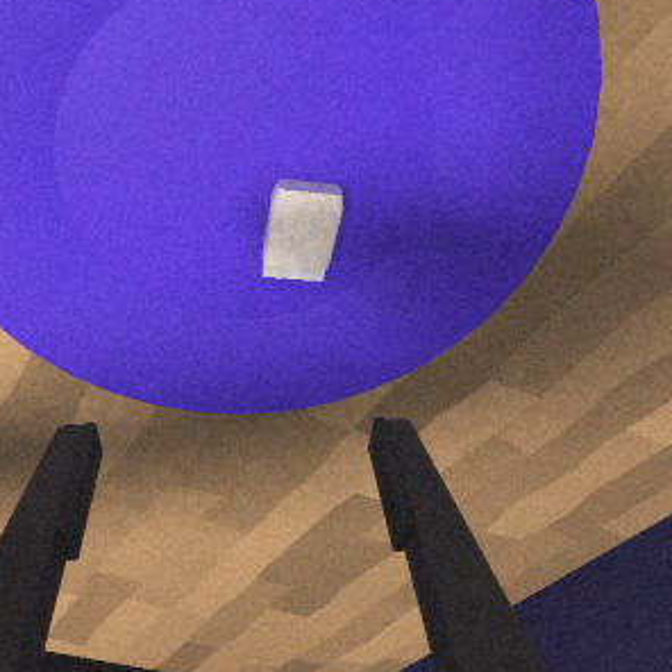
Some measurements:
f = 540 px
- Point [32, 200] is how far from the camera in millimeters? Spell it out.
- One hundred ninety-four millimetres.
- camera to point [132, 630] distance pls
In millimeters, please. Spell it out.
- Four hundred seventy-four millimetres.
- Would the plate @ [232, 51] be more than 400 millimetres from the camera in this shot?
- No.
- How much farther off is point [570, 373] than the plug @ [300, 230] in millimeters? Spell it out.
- One hundred eleven millimetres.
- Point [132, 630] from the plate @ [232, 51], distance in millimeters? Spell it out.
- Four hundred seventy-six millimetres.
